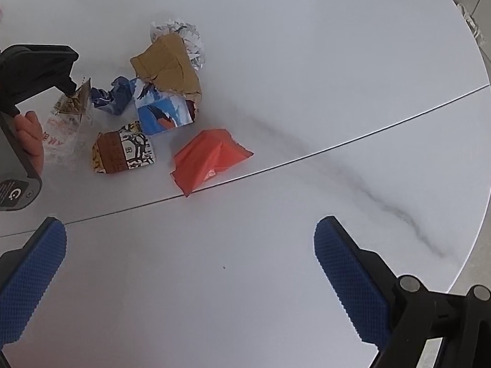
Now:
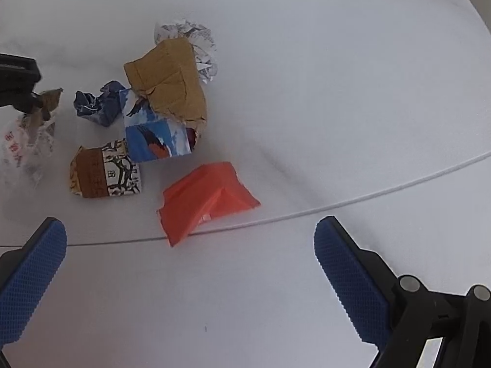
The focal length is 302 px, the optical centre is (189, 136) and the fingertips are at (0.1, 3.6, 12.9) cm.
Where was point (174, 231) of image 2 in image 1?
[186, 184]
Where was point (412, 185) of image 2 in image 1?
[389, 128]
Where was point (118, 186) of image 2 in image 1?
[135, 160]
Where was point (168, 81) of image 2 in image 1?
[167, 67]
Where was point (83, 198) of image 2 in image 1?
[106, 174]
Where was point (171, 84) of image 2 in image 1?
[170, 69]
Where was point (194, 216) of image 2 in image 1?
[201, 171]
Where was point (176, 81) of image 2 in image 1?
[174, 66]
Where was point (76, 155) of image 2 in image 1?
[97, 140]
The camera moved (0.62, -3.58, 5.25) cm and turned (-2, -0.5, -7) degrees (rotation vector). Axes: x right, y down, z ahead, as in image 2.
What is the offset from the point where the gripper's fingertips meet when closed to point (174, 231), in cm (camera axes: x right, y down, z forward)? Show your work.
Same point in image 1: (186, 184)
Lens distortion: small
Corrected for the turn = (186, 184) rotated by (2, 0.5, 7) degrees = (183, 173)
Shift in y = 173 − 231 = -58 px
Pixels from centre = 173 − 136 = 37 px
Depth = (focal length × move down − pixels from centre × move ahead) / shift = (302 × (-3.58) − 37 × 5.25) / (-58) = (-1081.16 − 194.25) / (-58) = -1275.41 / (-58) = 22.0 cm
Right of the camera ≈ -1.1 cm
Down from the camera ≈ 7.2 cm
From the fingertips = (right, down, depth) − fingertips = (-1.1, 7.2, 22.0) − (0.1, 3.6, 12.9) = (-1.2, 3.6, 9.1) cm
If I closed now, would that point be between the fingertips? no
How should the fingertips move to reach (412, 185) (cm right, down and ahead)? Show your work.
Same point in image 1: (389, 128)
Lens distortion: too large to triangulate
Depth by eye ≈ 22.4 cm
Right of the camera ≈ 20.9 cm
Down from the camera ≈ 4.7 cm
From the fingertips = (right, down, depth) − fingertips = (20.9, 4.7, 22.4) − (0.1, 3.6, 12.9) = (20.8, 1.1, 9.5) cm
If I closed now, would that point be between the fingertips? no
